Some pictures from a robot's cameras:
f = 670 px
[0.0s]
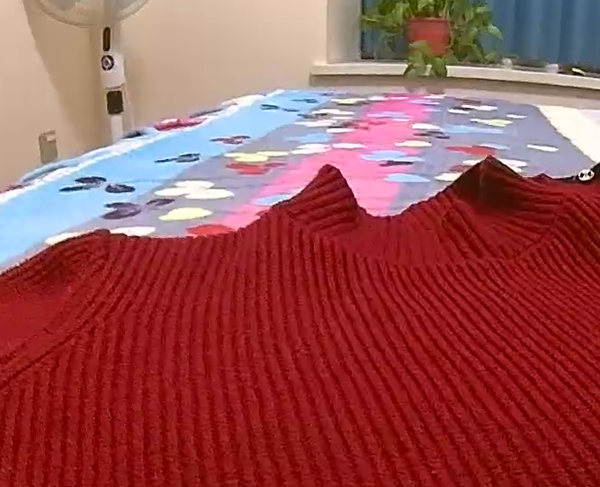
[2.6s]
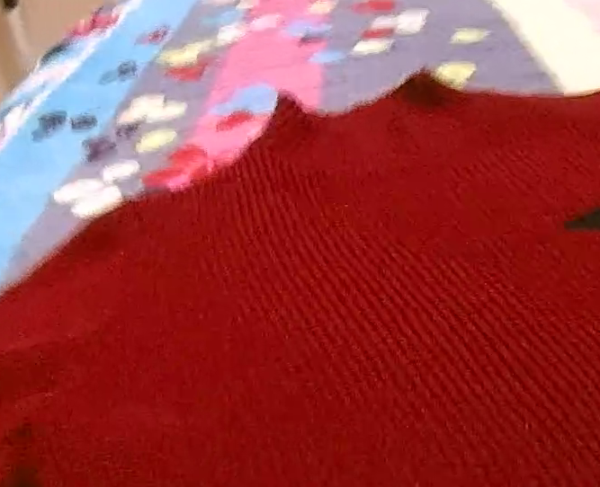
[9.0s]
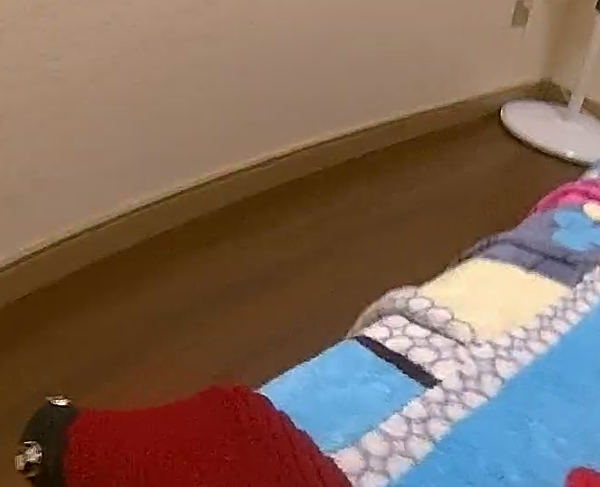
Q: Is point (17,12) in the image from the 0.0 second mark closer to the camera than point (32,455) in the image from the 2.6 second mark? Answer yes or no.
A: No
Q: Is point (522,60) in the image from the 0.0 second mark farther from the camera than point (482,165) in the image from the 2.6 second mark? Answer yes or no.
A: Yes
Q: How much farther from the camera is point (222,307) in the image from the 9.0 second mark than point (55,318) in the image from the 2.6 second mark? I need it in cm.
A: 78.1
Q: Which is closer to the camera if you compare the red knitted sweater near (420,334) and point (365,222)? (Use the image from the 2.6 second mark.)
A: red knitted sweater near (420,334)
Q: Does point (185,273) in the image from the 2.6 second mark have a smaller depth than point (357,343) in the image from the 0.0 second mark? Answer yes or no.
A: No
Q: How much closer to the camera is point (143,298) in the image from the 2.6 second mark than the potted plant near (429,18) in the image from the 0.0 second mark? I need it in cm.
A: 171.4
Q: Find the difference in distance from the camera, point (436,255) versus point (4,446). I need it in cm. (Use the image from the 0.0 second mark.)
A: 14.5
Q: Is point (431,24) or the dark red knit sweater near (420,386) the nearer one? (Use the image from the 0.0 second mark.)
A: dark red knit sweater near (420,386)
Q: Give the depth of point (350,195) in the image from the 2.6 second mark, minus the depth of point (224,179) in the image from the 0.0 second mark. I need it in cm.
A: -19.5
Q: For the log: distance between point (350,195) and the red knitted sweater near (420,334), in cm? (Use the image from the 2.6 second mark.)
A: 13.3
